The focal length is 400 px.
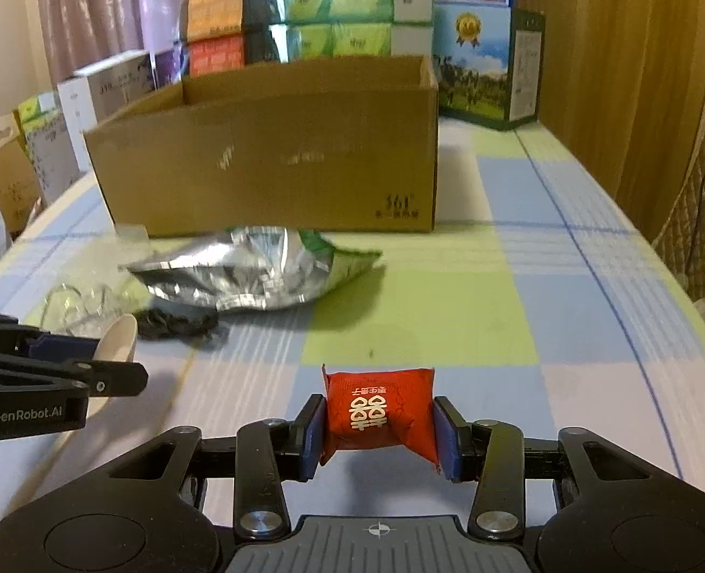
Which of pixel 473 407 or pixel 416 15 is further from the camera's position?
pixel 416 15

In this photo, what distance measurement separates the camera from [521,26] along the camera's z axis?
1.554ft

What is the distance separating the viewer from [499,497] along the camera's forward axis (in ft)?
0.198

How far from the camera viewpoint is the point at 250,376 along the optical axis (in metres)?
0.240

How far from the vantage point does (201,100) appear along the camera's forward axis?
49.2cm

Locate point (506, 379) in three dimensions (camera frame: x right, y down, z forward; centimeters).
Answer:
(9.1, 5.5, 22.3)

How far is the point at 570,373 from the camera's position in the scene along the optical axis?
0.220 meters

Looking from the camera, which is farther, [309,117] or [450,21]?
[450,21]

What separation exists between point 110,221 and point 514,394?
478 mm

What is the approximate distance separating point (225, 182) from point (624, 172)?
2.816 ft

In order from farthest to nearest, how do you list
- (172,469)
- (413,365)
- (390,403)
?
(413,365) > (390,403) > (172,469)

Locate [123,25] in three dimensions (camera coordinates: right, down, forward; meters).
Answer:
(-0.949, -1.077, 1.193)

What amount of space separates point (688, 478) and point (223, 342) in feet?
1.007

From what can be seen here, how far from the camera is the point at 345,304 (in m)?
0.287

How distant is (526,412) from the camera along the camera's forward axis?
203 mm

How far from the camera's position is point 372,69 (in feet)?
1.477

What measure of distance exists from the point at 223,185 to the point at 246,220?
0.040 m

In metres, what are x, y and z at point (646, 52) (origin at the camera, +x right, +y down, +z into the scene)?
(0.595, -0.501, 0.564)

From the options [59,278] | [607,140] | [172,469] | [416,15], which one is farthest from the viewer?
[607,140]

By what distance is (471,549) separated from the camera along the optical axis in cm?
4.9

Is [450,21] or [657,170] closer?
[450,21]

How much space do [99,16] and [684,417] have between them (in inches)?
81.26

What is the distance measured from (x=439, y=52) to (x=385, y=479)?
627mm
